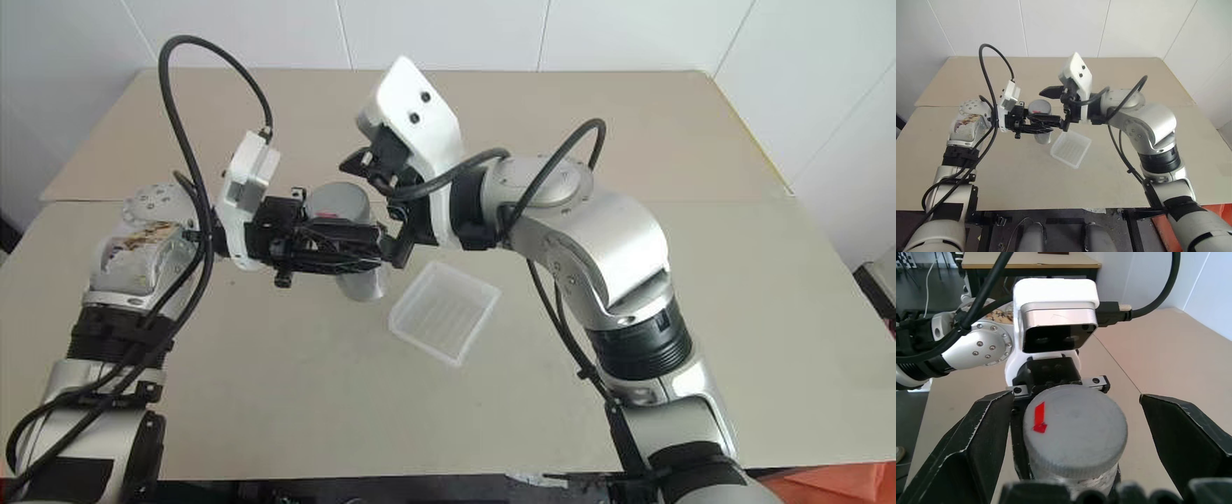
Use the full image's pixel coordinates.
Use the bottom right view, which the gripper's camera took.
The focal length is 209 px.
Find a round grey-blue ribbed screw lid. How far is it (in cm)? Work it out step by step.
Pixel: (1074, 433)
Opposite edges: (1023, 431), (1127, 431)
Span in the image = 1127 - 1023 = 104 px
True span ≈ 4.6 cm
Distance = focal length · true span / span in the image = 209 · 4.6 / 104 = 9.2 cm
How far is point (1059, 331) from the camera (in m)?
0.113
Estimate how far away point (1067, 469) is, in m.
0.079
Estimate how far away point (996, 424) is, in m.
0.078
